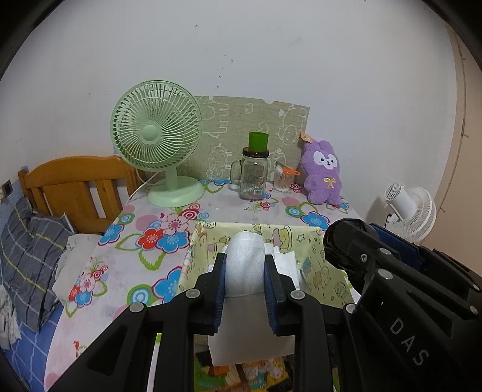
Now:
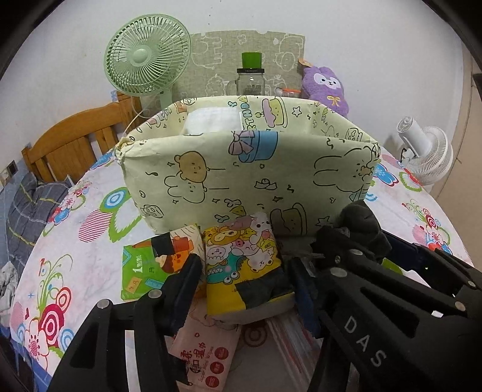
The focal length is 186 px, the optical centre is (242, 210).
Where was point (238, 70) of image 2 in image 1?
[244, 151]
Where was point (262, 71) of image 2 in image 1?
[267, 154]
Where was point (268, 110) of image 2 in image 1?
[277, 238]
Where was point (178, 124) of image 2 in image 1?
[200, 251]
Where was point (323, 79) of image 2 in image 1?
[322, 158]
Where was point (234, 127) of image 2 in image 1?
hidden
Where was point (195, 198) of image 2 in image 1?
hidden
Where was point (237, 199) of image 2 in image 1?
hidden
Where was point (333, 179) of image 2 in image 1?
hidden
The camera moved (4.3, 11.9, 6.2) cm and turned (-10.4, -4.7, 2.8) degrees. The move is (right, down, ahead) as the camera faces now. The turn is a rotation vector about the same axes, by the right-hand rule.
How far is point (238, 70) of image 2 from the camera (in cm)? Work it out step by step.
Match in image 1: (244, 151)
Lens distortion: too large to triangulate
Estimated depth ≈ 37.2 cm
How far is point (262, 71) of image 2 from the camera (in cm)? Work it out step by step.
Match in image 1: (267, 154)
Lens distortion: too large to triangulate
Estimated depth ≈ 36.8 cm
